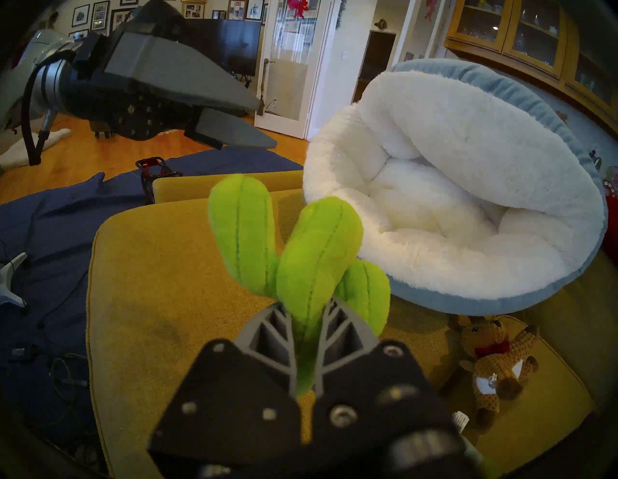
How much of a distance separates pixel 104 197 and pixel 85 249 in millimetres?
468

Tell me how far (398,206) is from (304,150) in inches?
110.46

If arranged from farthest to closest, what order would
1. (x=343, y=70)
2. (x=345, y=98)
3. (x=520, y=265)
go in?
(x=345, y=98), (x=343, y=70), (x=520, y=265)

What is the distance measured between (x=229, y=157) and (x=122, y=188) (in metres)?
1.078

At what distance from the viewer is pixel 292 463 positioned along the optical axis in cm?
4.0

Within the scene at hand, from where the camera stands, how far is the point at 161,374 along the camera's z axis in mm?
233

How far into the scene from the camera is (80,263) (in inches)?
41.17

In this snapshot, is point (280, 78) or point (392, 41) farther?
point (392, 41)

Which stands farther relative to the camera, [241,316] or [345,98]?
[345,98]

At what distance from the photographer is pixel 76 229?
3.941ft

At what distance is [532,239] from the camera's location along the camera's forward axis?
0.858 feet

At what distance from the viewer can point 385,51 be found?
12.448 ft

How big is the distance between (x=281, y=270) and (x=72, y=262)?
1.534 metres

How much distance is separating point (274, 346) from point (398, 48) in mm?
1792

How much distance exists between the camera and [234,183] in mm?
102

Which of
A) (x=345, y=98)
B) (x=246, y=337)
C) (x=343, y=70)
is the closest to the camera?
(x=246, y=337)

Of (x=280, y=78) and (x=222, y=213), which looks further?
(x=280, y=78)

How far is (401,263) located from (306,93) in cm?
339.3

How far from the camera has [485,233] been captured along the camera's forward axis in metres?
0.391

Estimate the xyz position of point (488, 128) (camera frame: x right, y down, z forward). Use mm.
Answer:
(234, -139, 260)

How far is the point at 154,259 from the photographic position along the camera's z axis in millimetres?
357

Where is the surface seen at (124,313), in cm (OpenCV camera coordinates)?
(-24.1, 10.2, 28.3)

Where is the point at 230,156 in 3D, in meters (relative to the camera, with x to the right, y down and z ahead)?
(-0.765, -0.837, 2.381)
